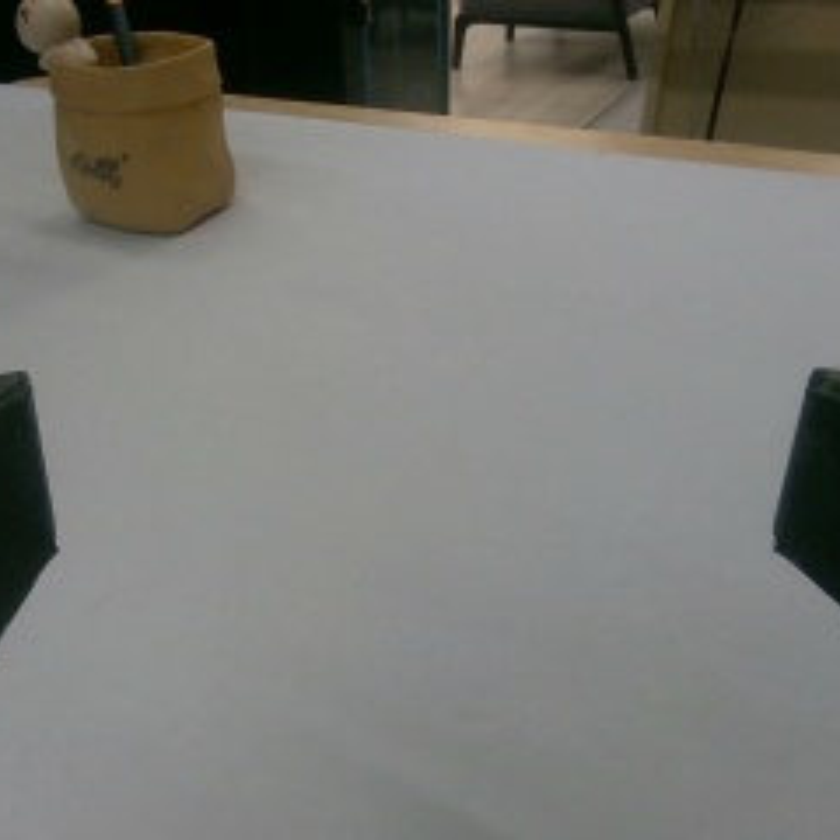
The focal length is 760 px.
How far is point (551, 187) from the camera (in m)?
0.39
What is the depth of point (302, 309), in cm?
30.1
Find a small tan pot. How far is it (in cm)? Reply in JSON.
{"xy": [141, 131], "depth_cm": 33.8}
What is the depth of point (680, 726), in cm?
15.3
